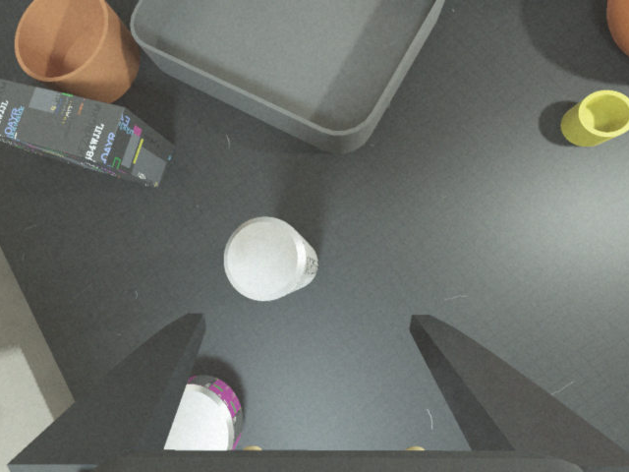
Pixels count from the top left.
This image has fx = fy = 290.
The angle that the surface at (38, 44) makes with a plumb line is 1°.
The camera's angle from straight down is 8°.
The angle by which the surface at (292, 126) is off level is 90°.
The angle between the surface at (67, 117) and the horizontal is 0°.
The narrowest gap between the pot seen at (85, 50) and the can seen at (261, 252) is 28 cm.
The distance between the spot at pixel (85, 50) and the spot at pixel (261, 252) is 41 cm.
